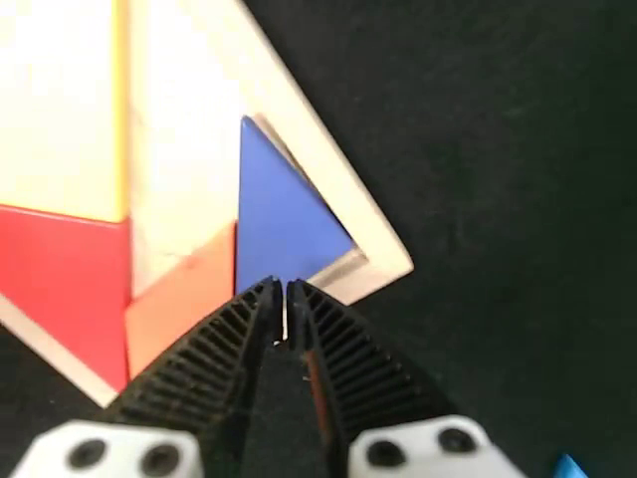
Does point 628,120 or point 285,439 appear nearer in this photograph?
point 628,120

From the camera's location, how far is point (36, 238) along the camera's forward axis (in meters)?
0.139

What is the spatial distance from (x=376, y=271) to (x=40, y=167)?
105mm

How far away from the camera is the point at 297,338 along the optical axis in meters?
0.119

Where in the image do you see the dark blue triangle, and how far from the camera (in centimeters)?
[283, 213], 13.8 centimeters

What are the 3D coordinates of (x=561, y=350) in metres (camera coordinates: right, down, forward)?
(0.089, 0.042, 0.163)

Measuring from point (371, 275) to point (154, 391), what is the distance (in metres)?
0.078

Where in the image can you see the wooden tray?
(329, 165)

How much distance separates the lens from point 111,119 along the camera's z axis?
0.125 m

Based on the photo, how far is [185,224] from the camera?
0.463ft

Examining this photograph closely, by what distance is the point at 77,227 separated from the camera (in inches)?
5.41

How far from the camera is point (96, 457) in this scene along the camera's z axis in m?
0.076

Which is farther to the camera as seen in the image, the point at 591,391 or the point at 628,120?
the point at 591,391

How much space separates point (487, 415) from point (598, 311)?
2.27 inches

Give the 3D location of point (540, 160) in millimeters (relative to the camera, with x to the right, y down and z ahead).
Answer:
(67, -21, 133)

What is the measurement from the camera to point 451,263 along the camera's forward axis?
0.485 feet

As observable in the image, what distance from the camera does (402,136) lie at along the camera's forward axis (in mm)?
130

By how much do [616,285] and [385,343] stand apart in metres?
0.097

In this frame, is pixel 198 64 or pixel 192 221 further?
pixel 192 221
